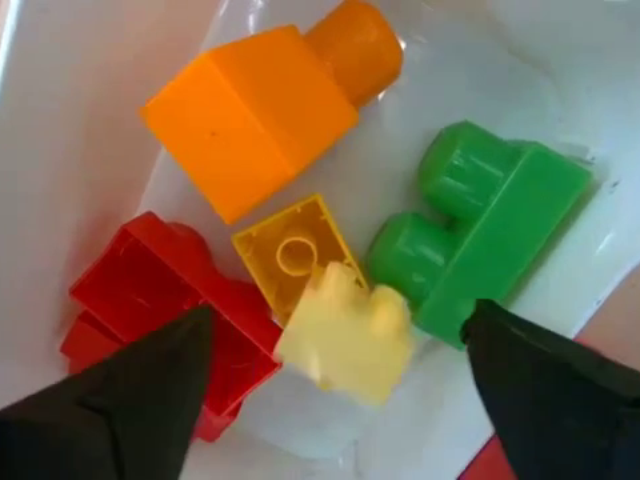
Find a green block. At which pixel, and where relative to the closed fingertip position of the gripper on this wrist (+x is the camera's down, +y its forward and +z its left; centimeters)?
(482, 228), offset (-2.3, 1.5, -4.1)

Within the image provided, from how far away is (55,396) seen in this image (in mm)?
60

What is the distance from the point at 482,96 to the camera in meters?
0.14

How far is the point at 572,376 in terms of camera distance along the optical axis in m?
0.07

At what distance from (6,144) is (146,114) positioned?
0.03 m

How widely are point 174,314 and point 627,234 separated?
0.413 feet

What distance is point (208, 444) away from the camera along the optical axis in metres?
0.17

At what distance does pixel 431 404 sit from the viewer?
0.14 metres

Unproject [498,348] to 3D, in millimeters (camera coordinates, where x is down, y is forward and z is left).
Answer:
(22, 90, -37)

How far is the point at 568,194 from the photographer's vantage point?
12.0cm

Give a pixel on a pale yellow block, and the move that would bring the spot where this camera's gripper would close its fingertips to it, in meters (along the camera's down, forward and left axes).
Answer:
(344, 332), offset (0.003, -0.003, -0.001)

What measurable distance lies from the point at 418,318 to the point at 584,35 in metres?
0.10

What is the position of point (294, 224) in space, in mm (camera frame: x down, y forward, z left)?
(-5, 134, 8)

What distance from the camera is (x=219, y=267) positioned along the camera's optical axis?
160 millimetres

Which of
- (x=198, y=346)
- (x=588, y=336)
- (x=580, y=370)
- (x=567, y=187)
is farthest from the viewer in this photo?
(x=588, y=336)

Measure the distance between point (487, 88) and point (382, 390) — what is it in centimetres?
10.2

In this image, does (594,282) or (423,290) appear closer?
(594,282)

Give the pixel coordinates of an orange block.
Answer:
(262,108)

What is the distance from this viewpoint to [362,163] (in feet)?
0.49

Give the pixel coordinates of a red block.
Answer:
[166,316]
